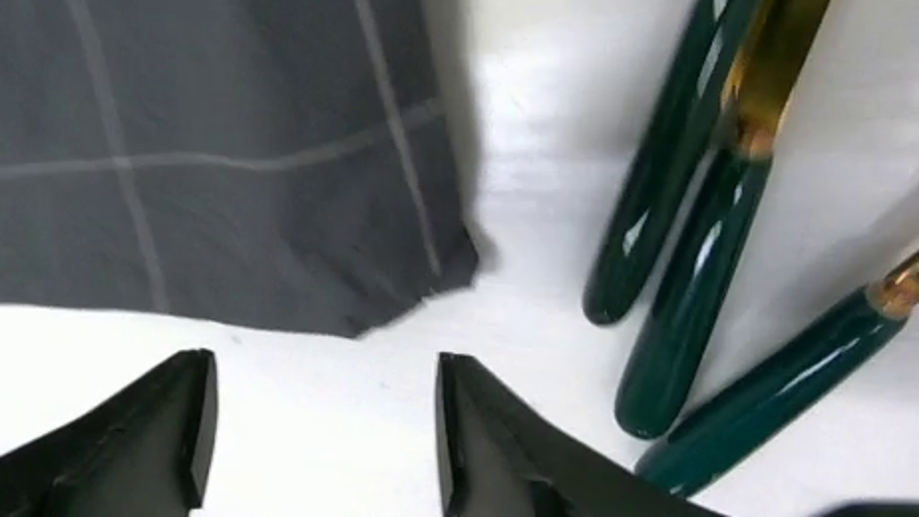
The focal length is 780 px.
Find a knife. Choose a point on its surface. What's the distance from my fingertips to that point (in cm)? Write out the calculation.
Where the fingertips would meet: pixel (323, 371), depth ≈ 14.9 cm
Knife: pixel (762, 400), depth ≈ 17.1 cm
Forward = object depth - fingertip depth = 17.1 - 14.9 = 2.2 cm
Right of the fingertips ≈ 9.6 cm
Down from the fingertips ≈ 1.0 cm
Distance = sqrt(forward^2 + right^2 + down^2) = sqrt(2.2^2 + 9.6^2 + 1.0^2) = 9.9 cm
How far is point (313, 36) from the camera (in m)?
0.165
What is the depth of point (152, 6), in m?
0.191
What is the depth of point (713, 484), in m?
0.203
